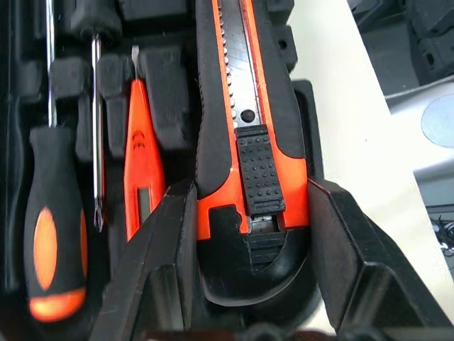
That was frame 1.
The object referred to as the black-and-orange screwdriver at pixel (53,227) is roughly 9.1 cm long.
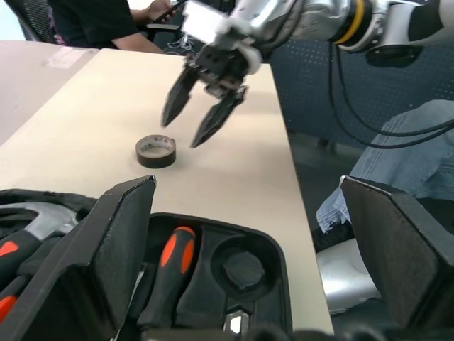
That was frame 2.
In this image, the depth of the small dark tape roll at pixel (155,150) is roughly 36.3 cm.
